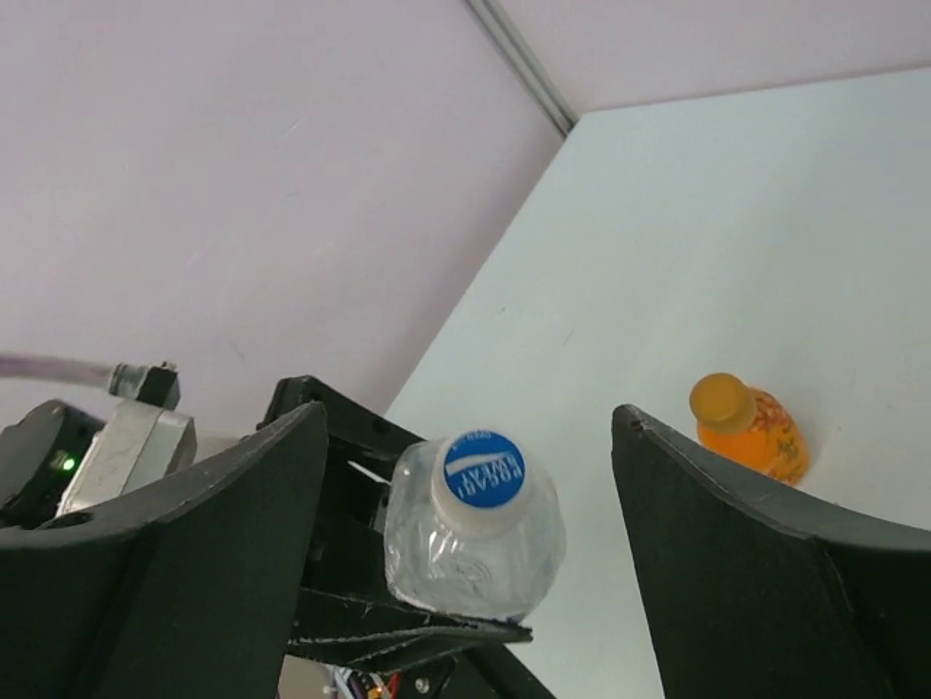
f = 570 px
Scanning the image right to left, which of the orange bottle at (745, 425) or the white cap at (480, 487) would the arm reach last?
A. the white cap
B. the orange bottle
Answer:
A.
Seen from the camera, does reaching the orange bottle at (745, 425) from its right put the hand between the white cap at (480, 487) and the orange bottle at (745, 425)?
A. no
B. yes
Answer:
A.
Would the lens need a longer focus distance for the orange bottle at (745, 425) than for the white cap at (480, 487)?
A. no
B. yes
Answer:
B.
